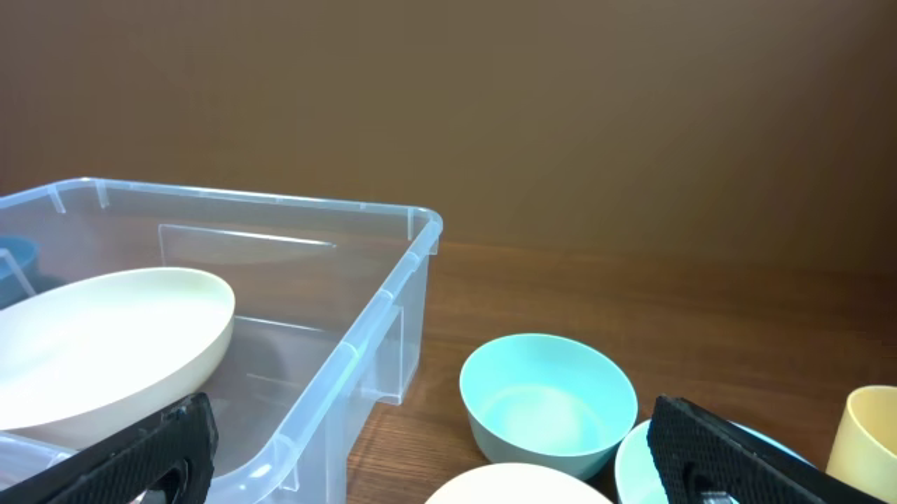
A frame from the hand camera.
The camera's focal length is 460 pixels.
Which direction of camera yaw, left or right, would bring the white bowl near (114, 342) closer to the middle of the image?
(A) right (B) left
B
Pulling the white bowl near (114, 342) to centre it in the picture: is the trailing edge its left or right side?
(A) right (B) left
B
